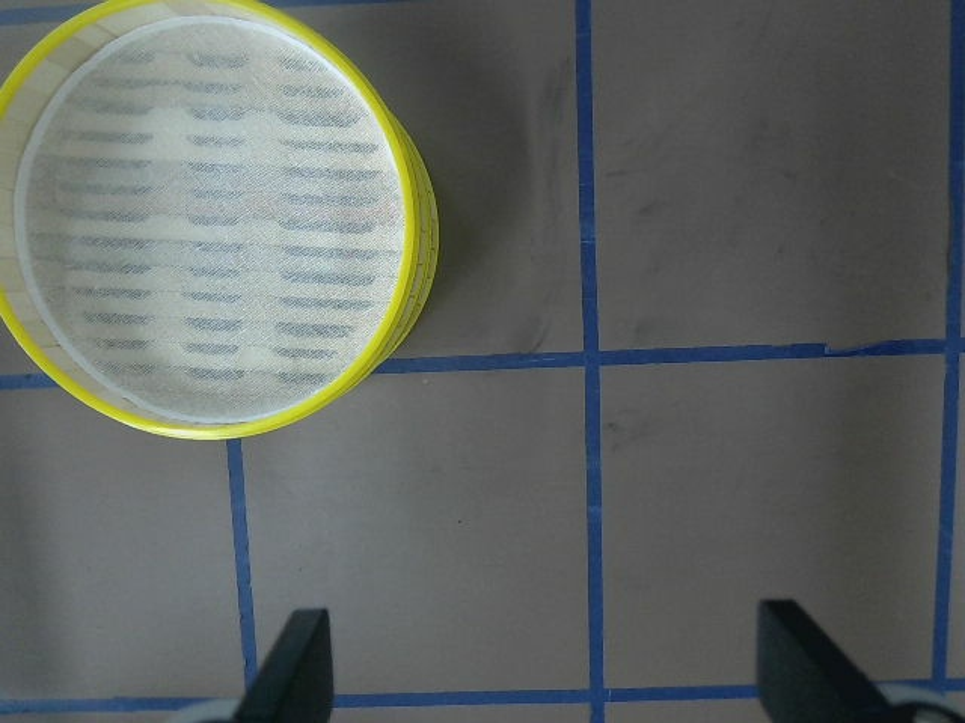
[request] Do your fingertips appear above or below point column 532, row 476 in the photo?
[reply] The fingertips appear below point column 532, row 476 in the photo.
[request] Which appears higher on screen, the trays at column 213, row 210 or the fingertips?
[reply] In the image, the trays at column 213, row 210 appears higher than the fingertips.
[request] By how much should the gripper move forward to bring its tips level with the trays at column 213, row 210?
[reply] Roughly 8.7 in.
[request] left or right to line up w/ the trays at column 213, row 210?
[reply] Going by the photo, left.
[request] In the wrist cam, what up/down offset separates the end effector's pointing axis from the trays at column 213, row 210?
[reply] 4.7 in up in the tool frame.
